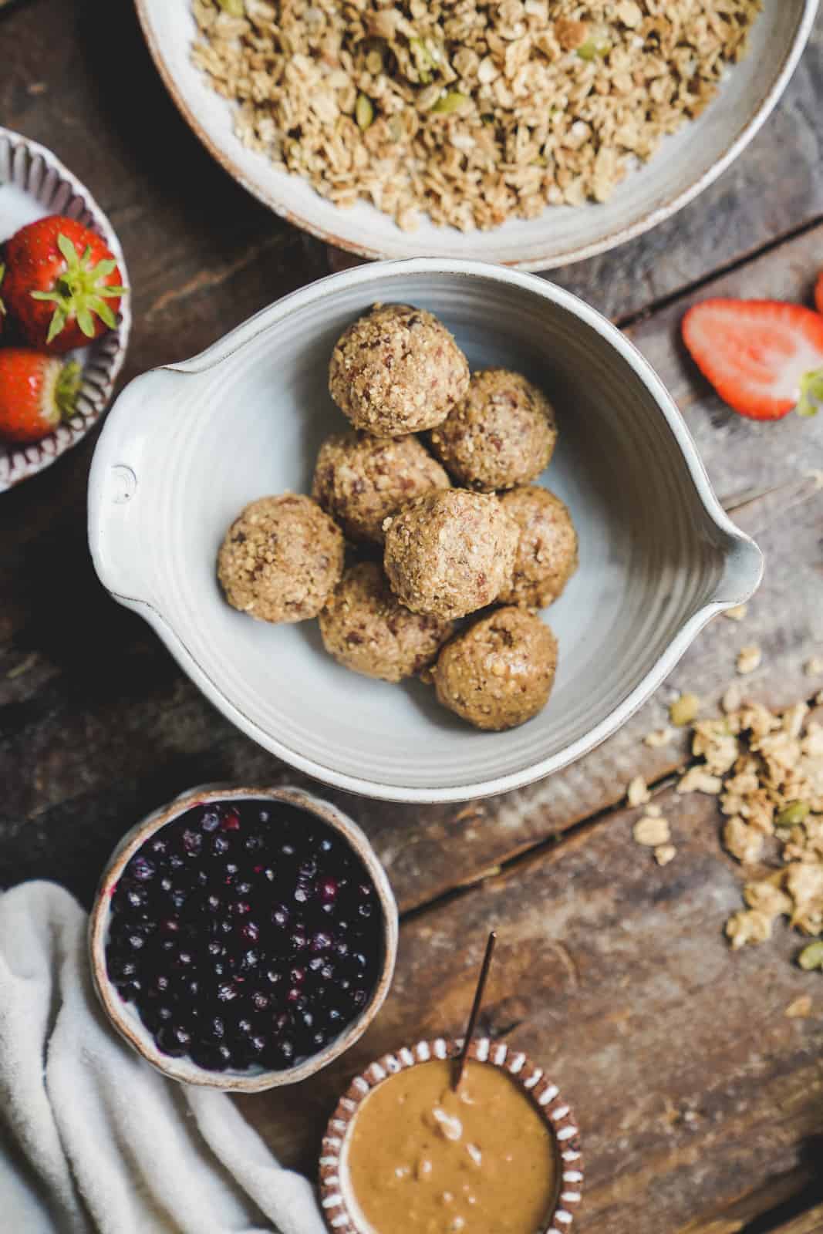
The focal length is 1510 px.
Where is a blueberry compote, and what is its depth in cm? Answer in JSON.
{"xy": [244, 935], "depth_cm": 43.5}
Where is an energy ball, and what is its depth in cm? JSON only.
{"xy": [396, 372], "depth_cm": 39.6}
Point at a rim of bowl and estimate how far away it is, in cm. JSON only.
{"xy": [380, 281], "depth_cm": 40.3}
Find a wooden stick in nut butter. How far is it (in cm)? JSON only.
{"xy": [474, 1011], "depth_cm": 42.4}
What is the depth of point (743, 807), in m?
0.485
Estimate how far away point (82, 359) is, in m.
0.460
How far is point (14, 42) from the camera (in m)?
0.471
